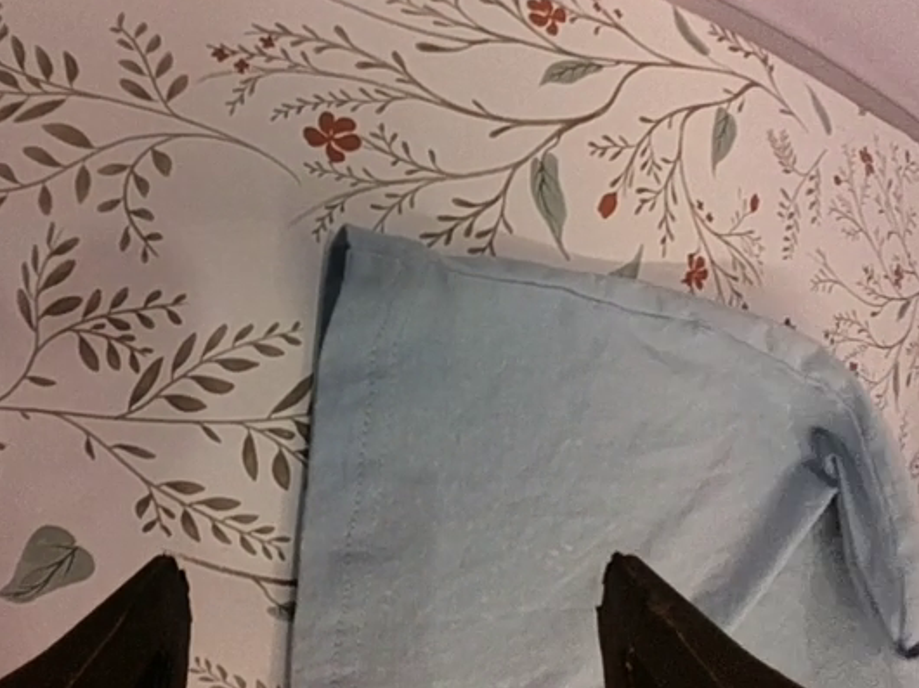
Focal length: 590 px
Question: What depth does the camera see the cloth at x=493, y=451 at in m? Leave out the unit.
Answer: 0.172

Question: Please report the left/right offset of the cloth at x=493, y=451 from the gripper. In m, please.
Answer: 0.029 to the right

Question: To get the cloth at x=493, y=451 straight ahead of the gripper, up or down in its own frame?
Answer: down

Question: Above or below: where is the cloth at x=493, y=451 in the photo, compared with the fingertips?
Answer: above

